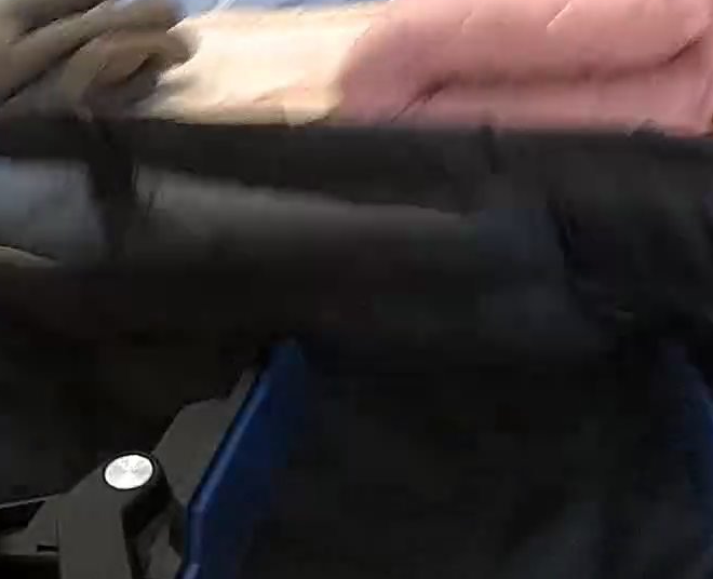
What's the distance from my viewpoint to point <432, 398> (mm)? Roughly is fine.
The estimated depth of point <432, 398> from the camera is 125 mm.
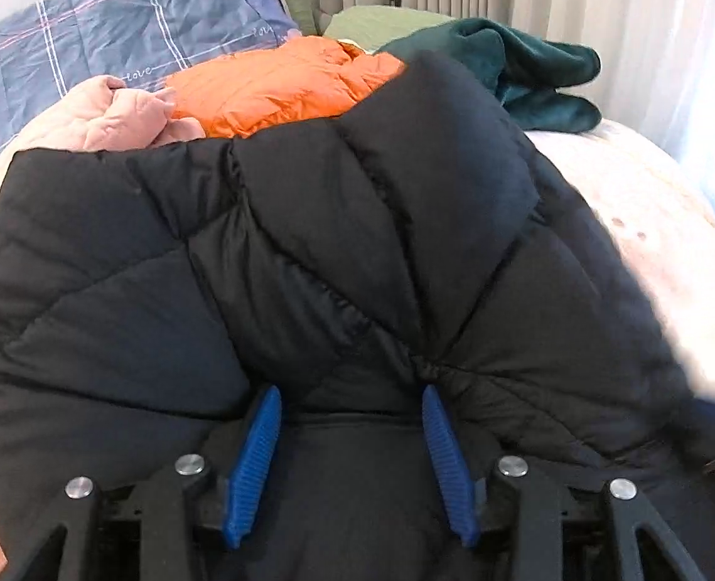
What's the distance from my viewpoint to point <309, 315> (mm)? Roughly is fine.
The estimated depth of point <309, 315> from the camera is 119 mm.
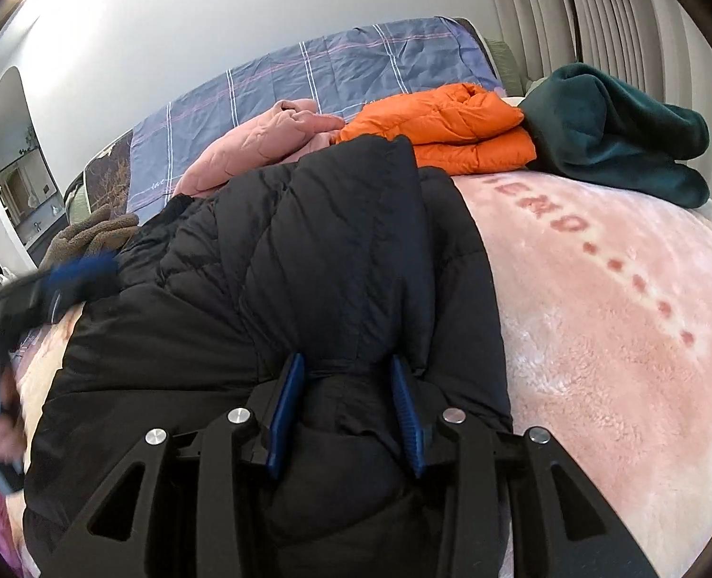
What's the distance from my viewpoint to point <252, 418> (mm)? Roughly is fine.
The estimated depth of point <252, 418> from the camera is 76 mm.
